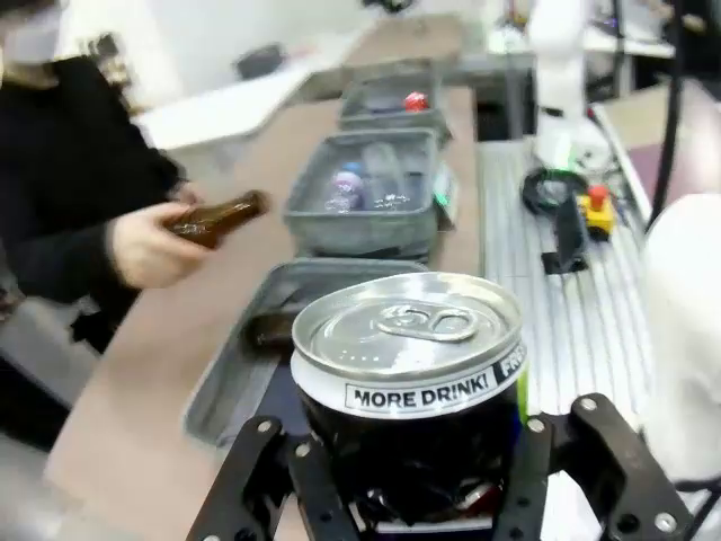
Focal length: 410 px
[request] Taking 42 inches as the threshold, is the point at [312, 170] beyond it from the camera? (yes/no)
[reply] no
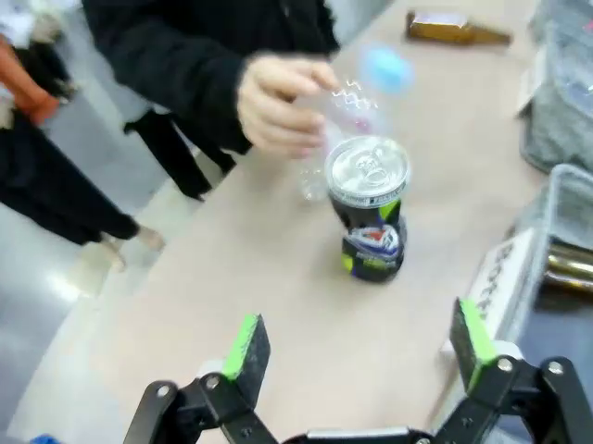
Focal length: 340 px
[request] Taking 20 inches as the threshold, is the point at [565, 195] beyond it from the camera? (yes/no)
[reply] no
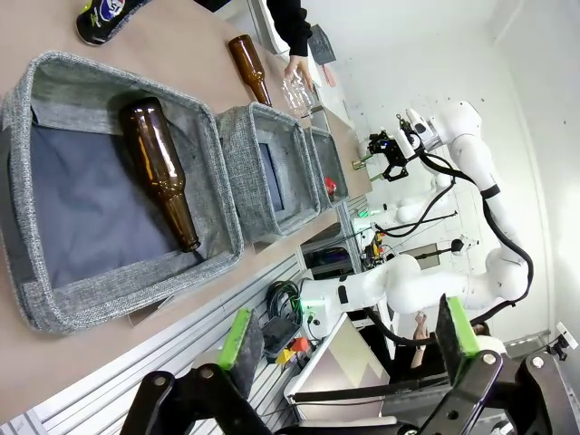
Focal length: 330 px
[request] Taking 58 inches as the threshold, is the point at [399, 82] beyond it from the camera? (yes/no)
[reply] yes
